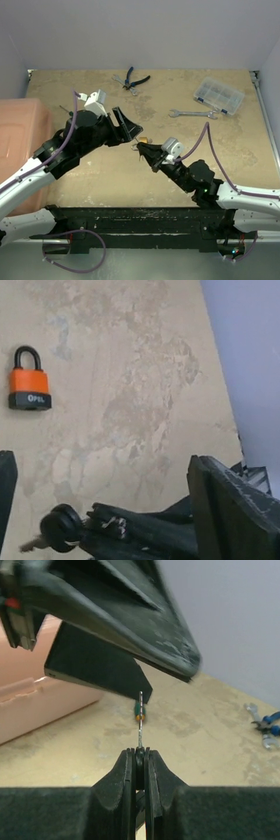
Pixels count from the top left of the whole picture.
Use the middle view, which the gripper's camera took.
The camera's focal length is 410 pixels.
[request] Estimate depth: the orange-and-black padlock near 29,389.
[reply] 43.2 centimetres or so.
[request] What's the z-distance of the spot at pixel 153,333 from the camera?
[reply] 62.9 centimetres.
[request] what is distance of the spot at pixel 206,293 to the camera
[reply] Close to 79.6 centimetres.
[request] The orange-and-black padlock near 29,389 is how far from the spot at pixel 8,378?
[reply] 2.8 centimetres or so.
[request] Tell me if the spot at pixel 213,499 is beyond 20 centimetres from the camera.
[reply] No.
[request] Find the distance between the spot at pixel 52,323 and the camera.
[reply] The depth is 49.1 centimetres.
